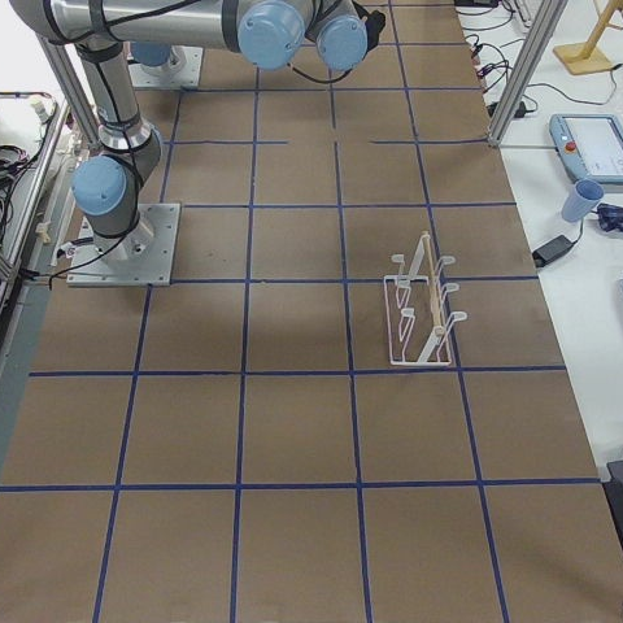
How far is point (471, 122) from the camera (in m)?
1.457
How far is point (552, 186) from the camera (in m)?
1.432
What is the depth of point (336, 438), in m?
0.991
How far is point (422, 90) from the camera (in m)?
1.538
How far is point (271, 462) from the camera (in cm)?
96.9
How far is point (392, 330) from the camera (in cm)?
111.0
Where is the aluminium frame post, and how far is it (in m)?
(536, 46), 1.141 m
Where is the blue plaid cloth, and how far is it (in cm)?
(611, 217), 133.2 cm
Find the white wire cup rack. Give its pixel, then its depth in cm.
(419, 323), 111.6 cm
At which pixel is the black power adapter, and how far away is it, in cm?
(541, 255), 128.1 cm
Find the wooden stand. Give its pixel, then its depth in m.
(583, 57), 1.719 m
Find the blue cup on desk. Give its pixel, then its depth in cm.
(583, 195), 129.5 cm
